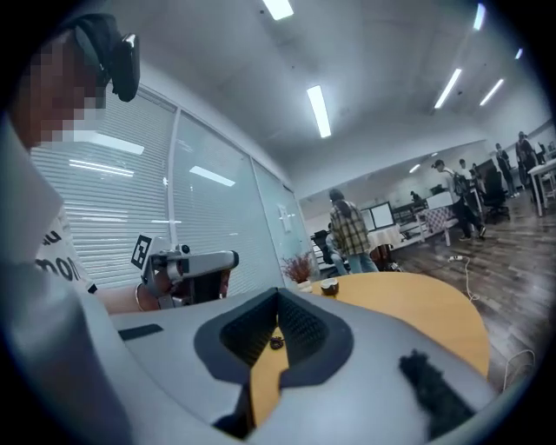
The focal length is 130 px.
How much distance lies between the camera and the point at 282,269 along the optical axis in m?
1.587

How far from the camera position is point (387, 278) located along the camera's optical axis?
53.4 cm

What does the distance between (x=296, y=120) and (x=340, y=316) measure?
9.769 ft

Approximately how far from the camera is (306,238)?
324.9 centimetres

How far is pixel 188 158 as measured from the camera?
0.806 m

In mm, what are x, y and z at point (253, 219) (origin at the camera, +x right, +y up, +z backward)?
(-281, 30, -1380)

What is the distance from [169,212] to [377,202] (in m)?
4.643

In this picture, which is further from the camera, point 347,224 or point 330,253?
point 330,253

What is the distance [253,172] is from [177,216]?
50.14 inches

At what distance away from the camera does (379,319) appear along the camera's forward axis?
0.053 m

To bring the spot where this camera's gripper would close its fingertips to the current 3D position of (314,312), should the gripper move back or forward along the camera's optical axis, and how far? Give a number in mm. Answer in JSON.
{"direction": "back", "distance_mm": 38}

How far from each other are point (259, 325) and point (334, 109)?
3.434 meters

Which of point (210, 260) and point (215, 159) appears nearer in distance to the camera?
point (210, 260)

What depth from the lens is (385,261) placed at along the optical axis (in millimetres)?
2193

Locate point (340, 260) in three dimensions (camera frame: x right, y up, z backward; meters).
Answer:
(1.169, -0.725, -2.315)

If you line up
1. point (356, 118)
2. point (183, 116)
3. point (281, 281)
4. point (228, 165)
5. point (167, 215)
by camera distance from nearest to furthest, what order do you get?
point (167, 215), point (183, 116), point (228, 165), point (281, 281), point (356, 118)

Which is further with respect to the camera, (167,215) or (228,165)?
(228,165)

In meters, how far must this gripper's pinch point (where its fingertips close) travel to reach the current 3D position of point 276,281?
1.402

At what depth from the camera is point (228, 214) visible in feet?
3.471

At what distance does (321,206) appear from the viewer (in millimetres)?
3950

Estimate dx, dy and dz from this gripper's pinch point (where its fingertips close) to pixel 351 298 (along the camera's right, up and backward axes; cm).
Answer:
(34.0, -30.1, -40.8)

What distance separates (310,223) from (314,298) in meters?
4.087

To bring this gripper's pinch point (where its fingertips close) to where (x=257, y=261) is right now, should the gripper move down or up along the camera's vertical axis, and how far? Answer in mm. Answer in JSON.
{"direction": "down", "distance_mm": 317}

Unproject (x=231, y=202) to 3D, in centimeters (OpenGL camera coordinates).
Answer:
(-43.4, 18.3, -113.8)

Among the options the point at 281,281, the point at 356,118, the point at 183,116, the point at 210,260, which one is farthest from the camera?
the point at 356,118

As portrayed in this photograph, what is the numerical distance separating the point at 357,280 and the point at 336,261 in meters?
1.821

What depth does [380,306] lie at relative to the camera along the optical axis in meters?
0.373
